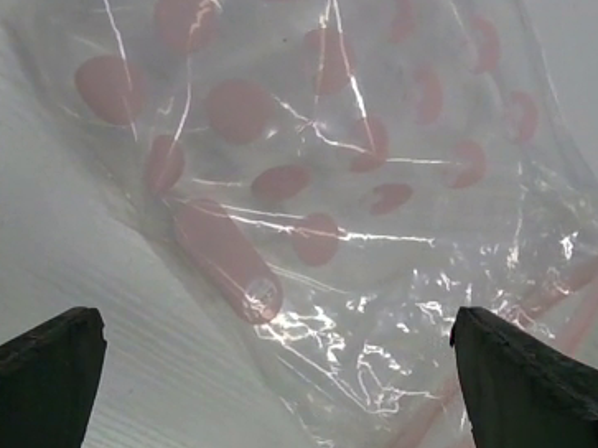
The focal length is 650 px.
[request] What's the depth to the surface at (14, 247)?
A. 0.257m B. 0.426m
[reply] A.
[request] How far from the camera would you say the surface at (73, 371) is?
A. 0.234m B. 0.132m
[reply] B.
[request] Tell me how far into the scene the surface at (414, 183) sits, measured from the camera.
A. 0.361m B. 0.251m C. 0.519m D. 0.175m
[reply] A.
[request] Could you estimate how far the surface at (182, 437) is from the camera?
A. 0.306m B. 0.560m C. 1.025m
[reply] A.
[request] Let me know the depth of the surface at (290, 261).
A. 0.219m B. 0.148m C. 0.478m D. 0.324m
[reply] D.
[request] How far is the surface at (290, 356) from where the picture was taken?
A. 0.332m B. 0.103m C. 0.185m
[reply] A.
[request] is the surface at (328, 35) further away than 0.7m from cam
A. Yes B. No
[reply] B.
